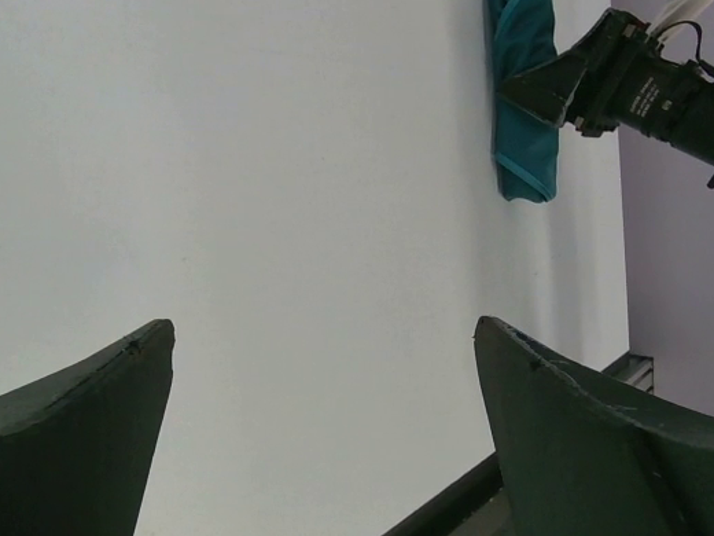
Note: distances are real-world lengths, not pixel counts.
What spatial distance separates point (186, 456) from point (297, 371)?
9.2 cm

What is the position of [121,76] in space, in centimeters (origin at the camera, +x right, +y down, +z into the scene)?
(-12.4, -10.1, 27.6)

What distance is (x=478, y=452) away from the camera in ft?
1.729

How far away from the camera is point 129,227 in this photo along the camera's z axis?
0.926 ft

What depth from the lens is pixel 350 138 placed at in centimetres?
39.8

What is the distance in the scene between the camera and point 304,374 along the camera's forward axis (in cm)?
37.2

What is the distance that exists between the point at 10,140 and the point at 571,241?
1.962 feet

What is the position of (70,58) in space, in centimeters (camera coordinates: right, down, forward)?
(-14.2, -10.4, 25.8)

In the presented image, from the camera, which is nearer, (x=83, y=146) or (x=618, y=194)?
(x=83, y=146)

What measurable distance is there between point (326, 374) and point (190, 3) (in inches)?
9.99

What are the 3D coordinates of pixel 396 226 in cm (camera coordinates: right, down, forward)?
(3.1, -3.4, 43.9)

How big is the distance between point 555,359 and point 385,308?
31.8 centimetres

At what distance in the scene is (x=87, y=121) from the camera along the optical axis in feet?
0.868

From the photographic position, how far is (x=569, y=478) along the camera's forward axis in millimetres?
95

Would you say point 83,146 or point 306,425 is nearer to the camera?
point 83,146

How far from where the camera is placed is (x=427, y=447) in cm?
47.2

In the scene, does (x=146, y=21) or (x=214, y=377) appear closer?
(x=146, y=21)

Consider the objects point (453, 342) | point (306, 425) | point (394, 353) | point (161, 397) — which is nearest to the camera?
point (161, 397)

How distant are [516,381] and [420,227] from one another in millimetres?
346

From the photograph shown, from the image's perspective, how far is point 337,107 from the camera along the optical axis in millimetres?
388

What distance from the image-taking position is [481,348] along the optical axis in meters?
0.147

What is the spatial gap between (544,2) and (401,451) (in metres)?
0.429

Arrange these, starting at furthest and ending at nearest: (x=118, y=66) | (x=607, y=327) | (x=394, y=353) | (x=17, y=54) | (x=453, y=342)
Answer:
(x=607, y=327)
(x=453, y=342)
(x=394, y=353)
(x=118, y=66)
(x=17, y=54)
